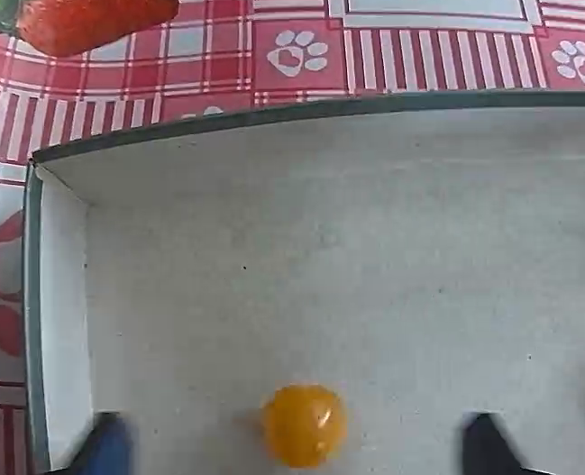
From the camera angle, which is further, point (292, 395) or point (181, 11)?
point (181, 11)

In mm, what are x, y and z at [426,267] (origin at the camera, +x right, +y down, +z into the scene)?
(38, 8, 153)

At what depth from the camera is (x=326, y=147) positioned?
0.478ft

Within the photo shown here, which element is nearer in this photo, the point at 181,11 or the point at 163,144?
the point at 163,144

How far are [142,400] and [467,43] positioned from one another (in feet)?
0.503

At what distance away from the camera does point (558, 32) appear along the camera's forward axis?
0.175m

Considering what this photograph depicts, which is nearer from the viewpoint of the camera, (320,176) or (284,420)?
(284,420)

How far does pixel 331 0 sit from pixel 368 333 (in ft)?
0.374

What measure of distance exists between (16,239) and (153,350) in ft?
0.183

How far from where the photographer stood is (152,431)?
0.479 ft

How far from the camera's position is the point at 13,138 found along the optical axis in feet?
0.526

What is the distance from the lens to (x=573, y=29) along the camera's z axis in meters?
0.175

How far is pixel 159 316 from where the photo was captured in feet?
0.504

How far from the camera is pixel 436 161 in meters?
0.158

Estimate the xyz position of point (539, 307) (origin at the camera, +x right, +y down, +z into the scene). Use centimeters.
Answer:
(7.1, 1.9, 14.8)

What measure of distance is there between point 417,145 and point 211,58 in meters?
0.076

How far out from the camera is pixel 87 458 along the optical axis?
9.2 cm

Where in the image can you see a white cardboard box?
[379,207]
